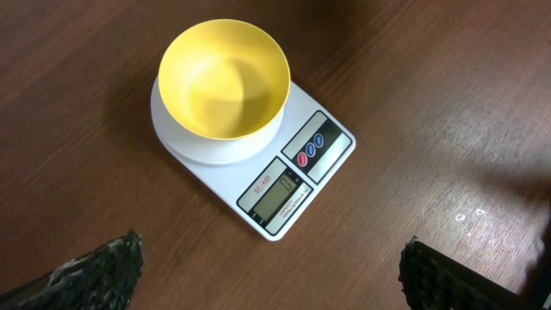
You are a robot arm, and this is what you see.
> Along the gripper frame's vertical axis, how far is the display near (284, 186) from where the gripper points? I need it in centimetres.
For the arm to point straight at the display near (284, 186), its up/down shift in the gripper frame is 9.3 centimetres down.
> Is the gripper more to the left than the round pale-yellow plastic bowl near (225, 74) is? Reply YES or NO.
NO
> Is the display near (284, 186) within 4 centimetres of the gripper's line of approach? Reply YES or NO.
NO
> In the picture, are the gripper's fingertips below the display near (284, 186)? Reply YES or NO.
YES.
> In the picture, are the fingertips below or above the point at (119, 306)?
The fingertips appear above the point at (119, 306) in the picture.
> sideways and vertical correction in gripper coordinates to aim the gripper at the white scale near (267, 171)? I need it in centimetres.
Move the gripper 0.9 centimetres left and 7.8 centimetres down.
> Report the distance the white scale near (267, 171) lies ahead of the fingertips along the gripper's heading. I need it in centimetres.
19.5 centimetres.
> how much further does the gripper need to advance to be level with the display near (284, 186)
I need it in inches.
7.4 inches along the approach axis.
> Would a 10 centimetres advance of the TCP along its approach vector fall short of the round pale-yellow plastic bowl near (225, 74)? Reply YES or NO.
YES
